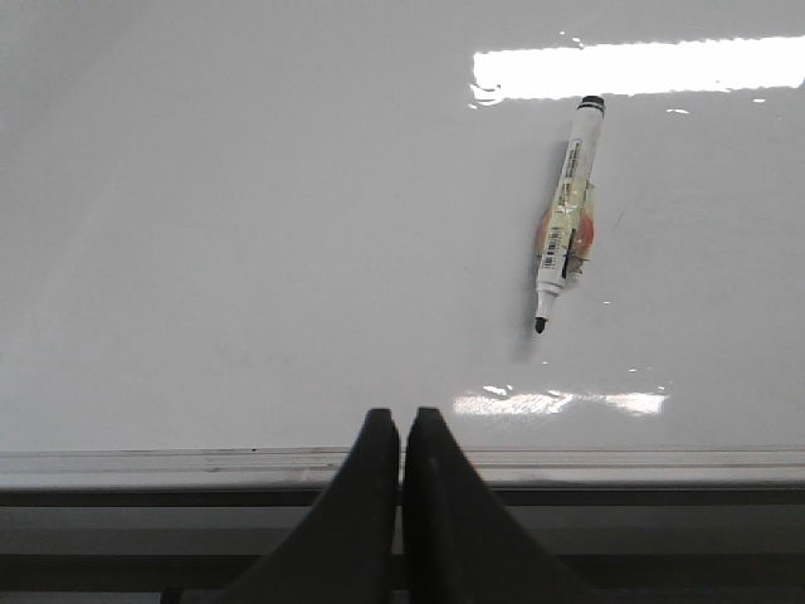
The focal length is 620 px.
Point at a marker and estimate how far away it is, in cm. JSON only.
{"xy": [566, 229], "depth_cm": 33.0}
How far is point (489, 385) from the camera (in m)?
0.330
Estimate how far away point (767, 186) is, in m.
0.361
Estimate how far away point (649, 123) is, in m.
0.374
